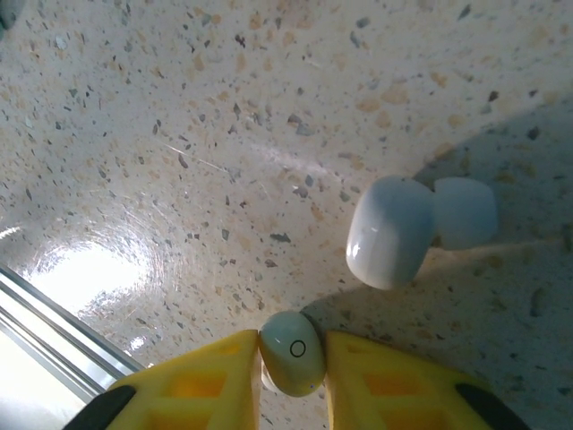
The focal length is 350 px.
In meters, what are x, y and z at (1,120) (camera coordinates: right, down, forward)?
(-0.112, -0.038, 0.135)

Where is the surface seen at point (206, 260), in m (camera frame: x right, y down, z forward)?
(-0.024, 0.013, 0.105)

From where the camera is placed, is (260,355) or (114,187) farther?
(114,187)

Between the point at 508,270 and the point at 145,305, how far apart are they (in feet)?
0.397

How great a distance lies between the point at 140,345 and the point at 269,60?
0.431 feet

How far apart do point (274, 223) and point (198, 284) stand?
41 mm

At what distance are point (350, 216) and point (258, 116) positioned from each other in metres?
0.030

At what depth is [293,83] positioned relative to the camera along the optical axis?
0.071 metres

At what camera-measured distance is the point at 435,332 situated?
0.076 m

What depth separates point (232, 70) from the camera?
76mm

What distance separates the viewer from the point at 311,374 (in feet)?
0.289

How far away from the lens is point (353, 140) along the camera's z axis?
0.069m

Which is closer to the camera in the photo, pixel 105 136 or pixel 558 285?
pixel 558 285

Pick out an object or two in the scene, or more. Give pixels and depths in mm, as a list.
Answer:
- speckled table (178, 134): 92 mm
- pale earbud (290, 348): 87 mm

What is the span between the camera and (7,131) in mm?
136

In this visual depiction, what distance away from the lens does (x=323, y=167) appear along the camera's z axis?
7.4 cm

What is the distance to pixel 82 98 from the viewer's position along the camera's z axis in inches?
4.16

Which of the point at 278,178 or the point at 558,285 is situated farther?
the point at 278,178
